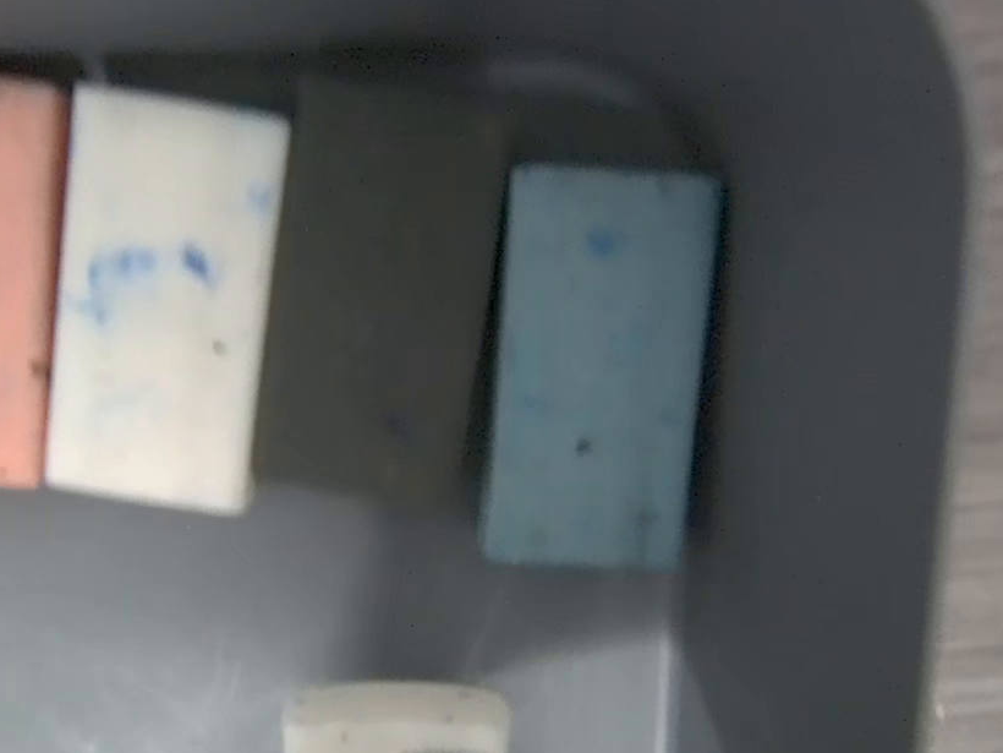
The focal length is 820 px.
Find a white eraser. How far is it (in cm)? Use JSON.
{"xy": [173, 186], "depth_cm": 9.4}
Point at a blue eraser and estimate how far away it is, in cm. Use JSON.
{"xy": [606, 233], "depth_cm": 9.4}
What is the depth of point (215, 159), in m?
0.09
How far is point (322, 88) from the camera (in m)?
0.09
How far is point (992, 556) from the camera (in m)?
0.11
